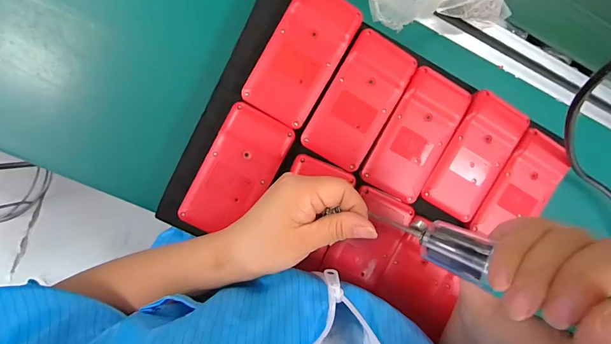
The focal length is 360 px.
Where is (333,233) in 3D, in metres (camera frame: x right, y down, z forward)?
(0.020, 0.044, 0.255)

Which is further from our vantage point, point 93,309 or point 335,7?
point 335,7

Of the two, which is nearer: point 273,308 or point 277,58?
point 273,308

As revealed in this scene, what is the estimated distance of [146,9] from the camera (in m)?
0.357

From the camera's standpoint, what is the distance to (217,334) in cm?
21.8

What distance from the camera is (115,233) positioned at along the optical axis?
1137 millimetres

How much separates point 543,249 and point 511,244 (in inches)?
0.57

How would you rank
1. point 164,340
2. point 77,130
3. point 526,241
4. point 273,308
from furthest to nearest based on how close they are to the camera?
1. point 77,130
2. point 273,308
3. point 164,340
4. point 526,241

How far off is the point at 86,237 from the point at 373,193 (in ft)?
3.568

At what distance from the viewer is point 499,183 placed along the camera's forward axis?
0.357m

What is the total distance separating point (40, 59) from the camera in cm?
34.0

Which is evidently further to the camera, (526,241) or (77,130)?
(77,130)

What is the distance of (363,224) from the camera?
0.248 metres

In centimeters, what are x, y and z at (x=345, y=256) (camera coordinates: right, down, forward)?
(3.9, 8.2, 34.8)

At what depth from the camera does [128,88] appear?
1.184ft

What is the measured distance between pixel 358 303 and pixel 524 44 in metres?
0.348

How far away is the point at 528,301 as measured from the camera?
170mm

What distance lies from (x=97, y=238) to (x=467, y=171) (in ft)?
3.750

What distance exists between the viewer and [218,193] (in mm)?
322

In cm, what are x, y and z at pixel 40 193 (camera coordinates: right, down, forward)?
(-77.2, 6.2, 103.7)

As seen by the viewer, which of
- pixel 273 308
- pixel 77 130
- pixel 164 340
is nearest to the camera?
pixel 164 340

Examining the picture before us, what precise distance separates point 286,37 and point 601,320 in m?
0.279

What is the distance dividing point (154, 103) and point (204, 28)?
93 millimetres
